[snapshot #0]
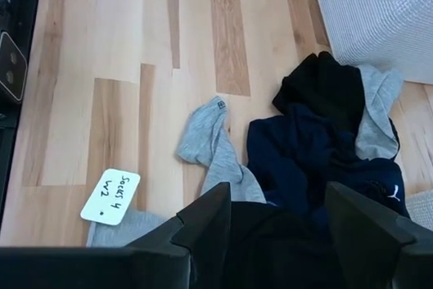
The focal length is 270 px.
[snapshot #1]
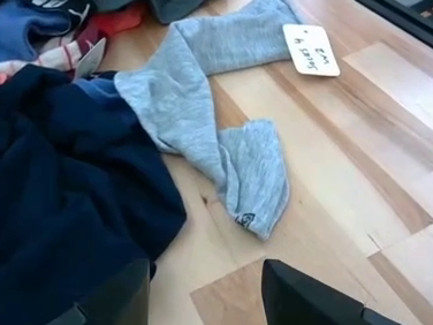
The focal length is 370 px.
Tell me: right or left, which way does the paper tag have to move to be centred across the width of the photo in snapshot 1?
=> left
